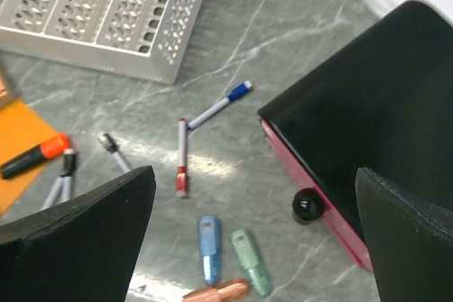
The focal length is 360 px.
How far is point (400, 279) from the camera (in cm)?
10.0
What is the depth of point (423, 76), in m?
0.314
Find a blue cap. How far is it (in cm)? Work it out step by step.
Pixel: (244, 87)
Endpoints: (229, 99), (250, 83)
Apparent size = sqrt((250 - 229)^2 + (99 - 83)^2) = 26 px
Real size ≈ 3.8 cm
Distance = focal length * real size / apparent size = 360 * 3.8 / 26 = 52.6 cm
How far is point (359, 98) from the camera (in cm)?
31.3
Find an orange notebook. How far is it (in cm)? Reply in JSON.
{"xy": [7, 128], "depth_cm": 54.2}
